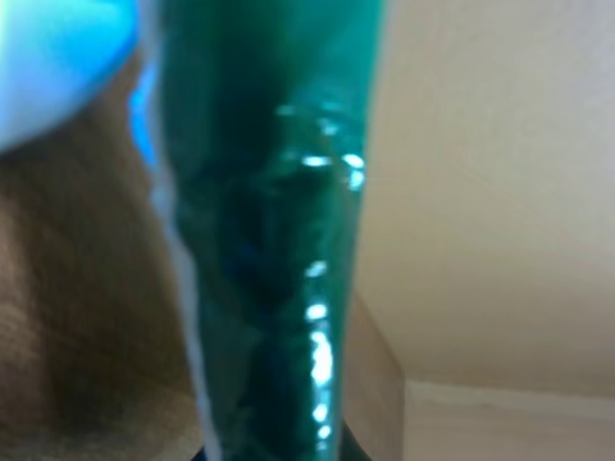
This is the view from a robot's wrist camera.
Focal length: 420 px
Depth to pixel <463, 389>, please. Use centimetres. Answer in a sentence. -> Pixel <463, 389> sits about 65.8 cm away.
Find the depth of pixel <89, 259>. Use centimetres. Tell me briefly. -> Approximately 14.5 cm.
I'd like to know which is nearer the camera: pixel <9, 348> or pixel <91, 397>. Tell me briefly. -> Pixel <9, 348>, by the look of it.
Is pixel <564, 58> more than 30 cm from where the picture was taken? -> nope
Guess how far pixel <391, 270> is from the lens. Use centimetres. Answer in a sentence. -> Pixel <391, 270> sits about 40.0 cm away.
